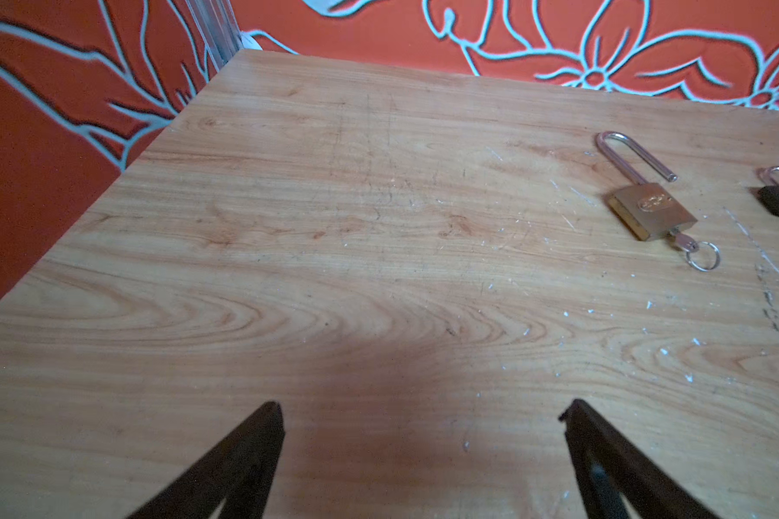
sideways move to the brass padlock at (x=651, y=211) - Right 195 millimeters
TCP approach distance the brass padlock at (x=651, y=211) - 168 millimeters
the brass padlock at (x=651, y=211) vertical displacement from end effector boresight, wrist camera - Up 5 millimeters
